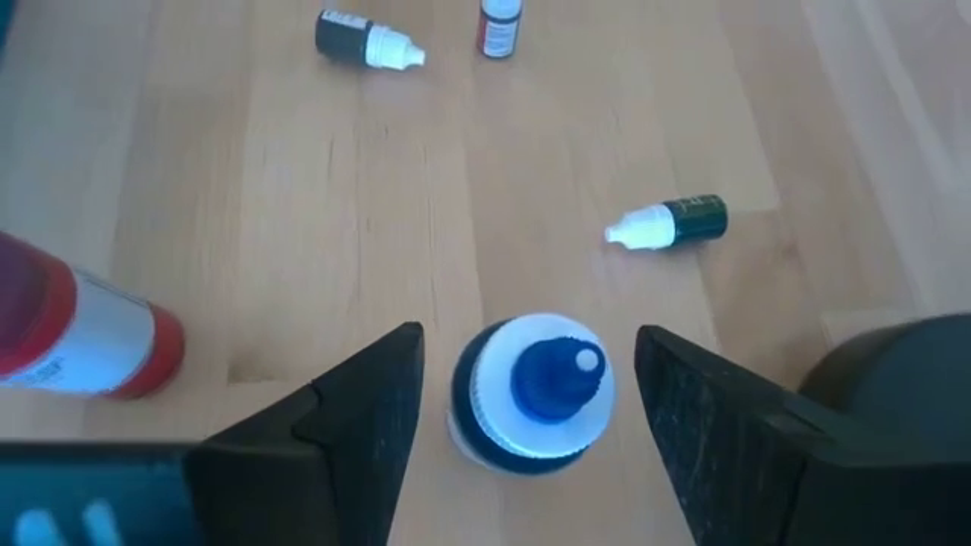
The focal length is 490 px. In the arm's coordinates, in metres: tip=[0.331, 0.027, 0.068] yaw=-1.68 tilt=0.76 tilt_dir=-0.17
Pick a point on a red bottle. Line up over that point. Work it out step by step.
Red bottle: pixel (93, 343)
Where the gripper would land: (501, 400)
Offset right in the image ≈ -0.113 m
Offset up in the image ≈ 0.007 m
Image right, in the arm's axes = (cos(yaw), sin(yaw)) = (cos(-1.68), sin(-1.68)) = (-0.109, -0.994)
Image up, in the arm's axes = (-sin(yaw), cos(yaw)) = (0.994, -0.109)
Move = offset right · image right + offset up · image up = -0.113 · (-0.109, -0.994) + 0.007 · (0.994, -0.109) = (0.019, 0.112) m
Goal = tip + move = (0.331, 0.027) + (0.019, 0.112) = (0.350, 0.139) m
Distance to move = √(0.019² + 0.112²) = 0.114 m
Lined up to begin with (within 0.02 m)? 0.114 ≥ 0.02, so no
